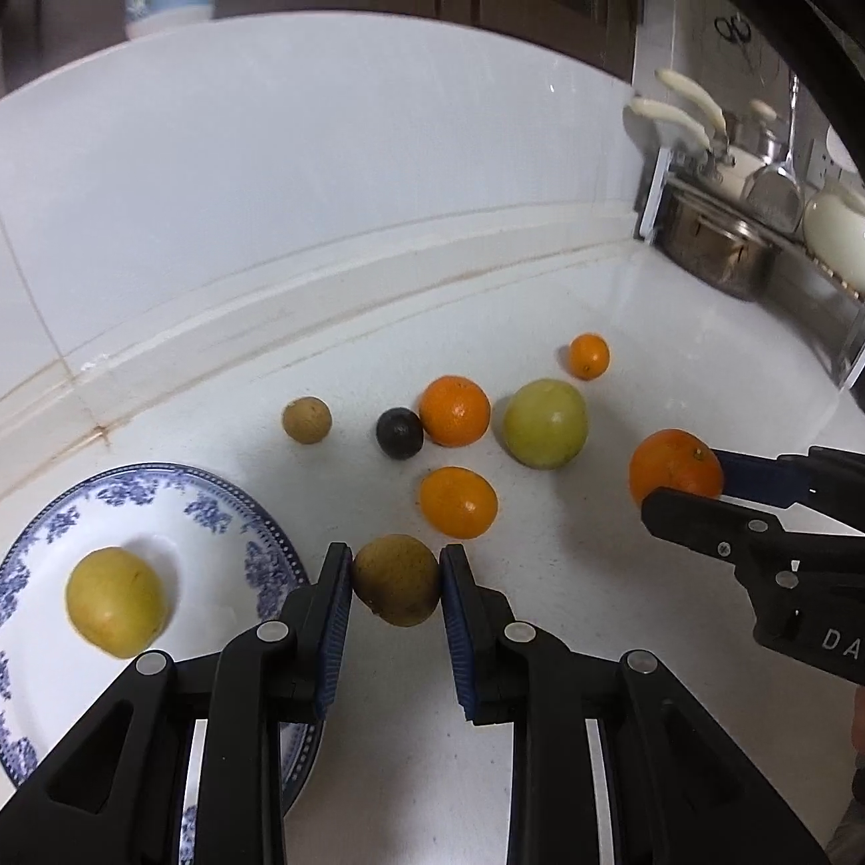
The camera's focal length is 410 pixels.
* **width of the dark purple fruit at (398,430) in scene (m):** 0.025
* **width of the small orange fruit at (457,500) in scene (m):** 0.038
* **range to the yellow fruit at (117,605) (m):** 0.128
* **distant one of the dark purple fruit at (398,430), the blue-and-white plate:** dark purple fruit
